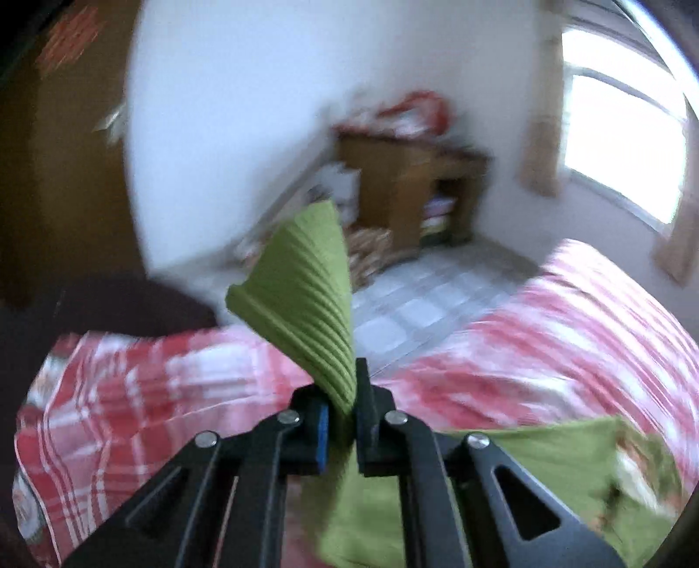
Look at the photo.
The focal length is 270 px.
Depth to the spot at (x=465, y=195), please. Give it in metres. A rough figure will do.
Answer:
1.72 m
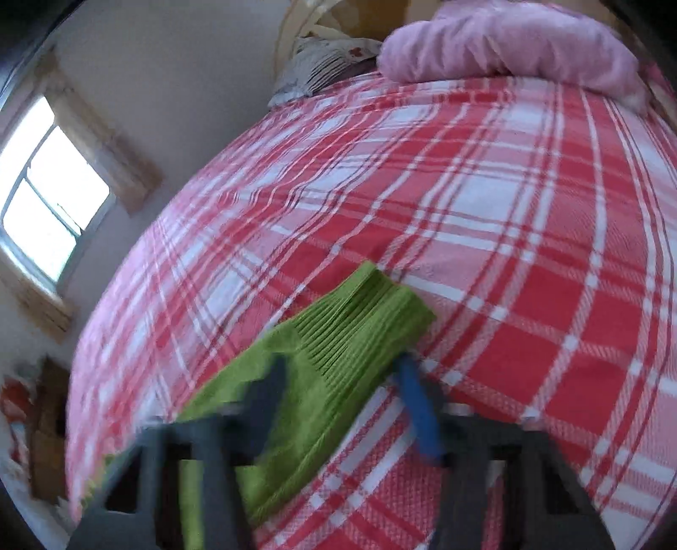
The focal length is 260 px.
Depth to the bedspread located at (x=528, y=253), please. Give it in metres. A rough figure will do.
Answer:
0.13 m
